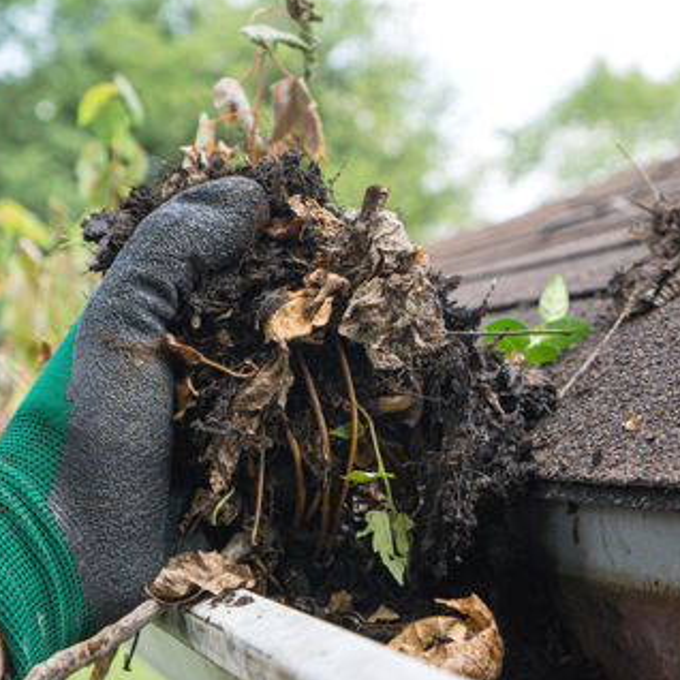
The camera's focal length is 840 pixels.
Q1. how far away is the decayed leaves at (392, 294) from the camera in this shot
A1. 27.1 cm

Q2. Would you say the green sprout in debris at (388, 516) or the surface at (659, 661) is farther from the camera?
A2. the green sprout in debris at (388, 516)

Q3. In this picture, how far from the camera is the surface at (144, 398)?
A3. 26.8 cm

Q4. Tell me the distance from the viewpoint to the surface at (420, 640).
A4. 25.1 cm

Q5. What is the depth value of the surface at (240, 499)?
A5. 27.6 cm

